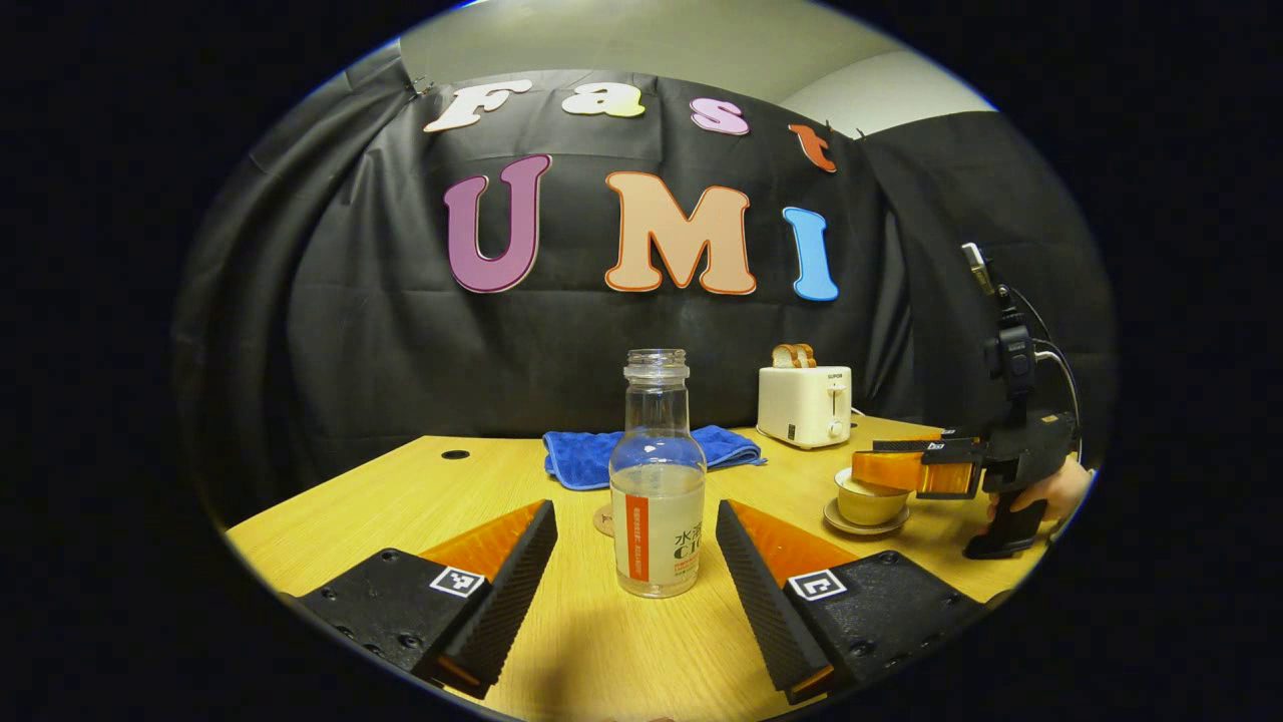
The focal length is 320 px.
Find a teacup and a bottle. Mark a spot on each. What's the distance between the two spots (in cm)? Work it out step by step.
Teacup: at (869, 501), depth ≈ 19.2 cm
Bottle: at (658, 482), depth ≈ 16.2 cm
Gap in the image plane ≈ 18.5 cm
Depth gap = 19.2 − 16.2 = 3.0 cm
Distance = √(gap in the image plane² + depth gap²) = √(18.5² + 3.0²) = 18.7 cm
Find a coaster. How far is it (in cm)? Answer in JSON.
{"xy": [603, 520], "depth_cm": 28.5}
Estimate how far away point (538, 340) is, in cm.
59.4
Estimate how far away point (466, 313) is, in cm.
56.2
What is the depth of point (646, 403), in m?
0.18
